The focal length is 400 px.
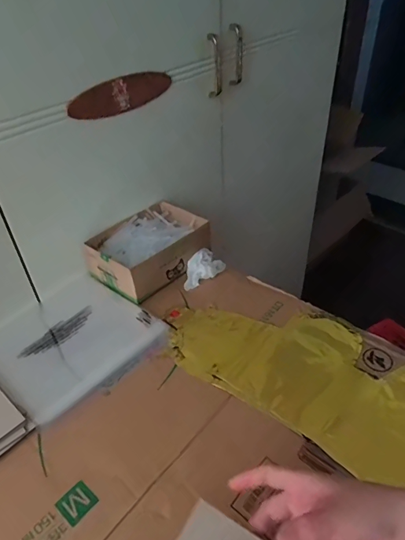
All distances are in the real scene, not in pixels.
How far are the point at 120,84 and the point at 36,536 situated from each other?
582 mm

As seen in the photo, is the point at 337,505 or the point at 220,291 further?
the point at 220,291

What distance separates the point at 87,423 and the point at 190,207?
0.612 meters

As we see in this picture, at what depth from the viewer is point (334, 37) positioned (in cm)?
76.4

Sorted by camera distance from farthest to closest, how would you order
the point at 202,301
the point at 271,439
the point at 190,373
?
1. the point at 202,301
2. the point at 190,373
3. the point at 271,439

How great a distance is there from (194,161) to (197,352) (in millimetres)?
518

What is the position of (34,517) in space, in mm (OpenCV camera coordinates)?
(-170, 250, 408)

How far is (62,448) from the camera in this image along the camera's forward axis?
0.464 metres

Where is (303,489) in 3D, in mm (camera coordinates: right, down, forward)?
(85, 185, 339)

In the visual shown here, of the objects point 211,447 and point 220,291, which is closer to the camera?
point 211,447

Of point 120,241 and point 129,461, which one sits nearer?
point 129,461

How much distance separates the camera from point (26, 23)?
0.801m

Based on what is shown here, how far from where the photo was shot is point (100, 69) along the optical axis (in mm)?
840

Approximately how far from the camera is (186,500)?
411 millimetres

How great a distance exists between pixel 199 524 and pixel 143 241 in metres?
0.438

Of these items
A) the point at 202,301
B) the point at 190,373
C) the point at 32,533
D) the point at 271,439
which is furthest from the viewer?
the point at 202,301

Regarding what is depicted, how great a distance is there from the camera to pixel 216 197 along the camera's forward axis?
0.960m

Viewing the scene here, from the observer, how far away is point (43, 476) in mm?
441

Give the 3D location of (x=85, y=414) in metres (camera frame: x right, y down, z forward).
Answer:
(-0.144, 0.177, 0.495)

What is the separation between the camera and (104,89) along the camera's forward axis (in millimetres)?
597

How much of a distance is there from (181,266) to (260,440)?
1.043 feet

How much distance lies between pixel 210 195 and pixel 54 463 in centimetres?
66.9

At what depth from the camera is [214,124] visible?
2.790ft
